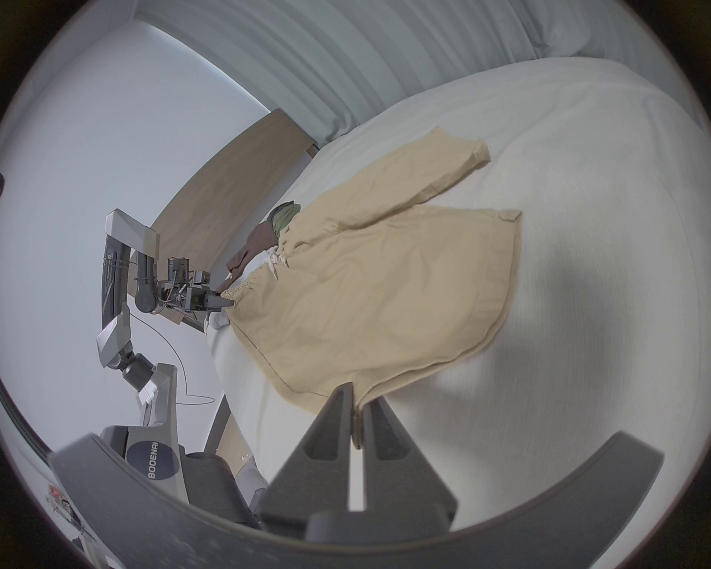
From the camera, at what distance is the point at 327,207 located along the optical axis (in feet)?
1.202

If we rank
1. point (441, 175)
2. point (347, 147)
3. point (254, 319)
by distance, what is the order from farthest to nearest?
point (347, 147)
point (254, 319)
point (441, 175)

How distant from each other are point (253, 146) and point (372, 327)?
1385 mm

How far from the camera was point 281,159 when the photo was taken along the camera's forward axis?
3.632 feet

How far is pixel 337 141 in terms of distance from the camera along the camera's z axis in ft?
3.385

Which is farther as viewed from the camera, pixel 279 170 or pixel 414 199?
pixel 279 170

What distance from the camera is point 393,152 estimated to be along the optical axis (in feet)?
1.165

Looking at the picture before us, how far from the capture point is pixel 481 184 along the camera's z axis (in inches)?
7.10

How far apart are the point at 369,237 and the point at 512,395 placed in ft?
0.763

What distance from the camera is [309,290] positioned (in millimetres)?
277

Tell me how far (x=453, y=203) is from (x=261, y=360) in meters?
0.330

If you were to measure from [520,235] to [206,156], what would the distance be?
4.748 feet

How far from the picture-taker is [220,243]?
0.895 metres

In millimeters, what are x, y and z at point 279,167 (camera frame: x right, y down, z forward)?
(-500, -777, 1100)

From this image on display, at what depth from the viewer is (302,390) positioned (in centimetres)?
18.6

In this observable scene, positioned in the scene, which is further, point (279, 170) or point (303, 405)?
point (279, 170)

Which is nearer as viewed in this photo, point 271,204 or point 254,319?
point 254,319

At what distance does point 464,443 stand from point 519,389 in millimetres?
50

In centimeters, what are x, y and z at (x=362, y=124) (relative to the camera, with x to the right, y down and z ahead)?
(5.2, -102.4, 100.2)

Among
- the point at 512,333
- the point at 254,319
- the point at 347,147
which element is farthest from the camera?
the point at 347,147

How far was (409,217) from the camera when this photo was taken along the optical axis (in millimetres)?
226

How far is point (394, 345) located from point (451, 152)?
0.292m

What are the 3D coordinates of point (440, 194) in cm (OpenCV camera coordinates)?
(10.9, -11.5, 21.8)
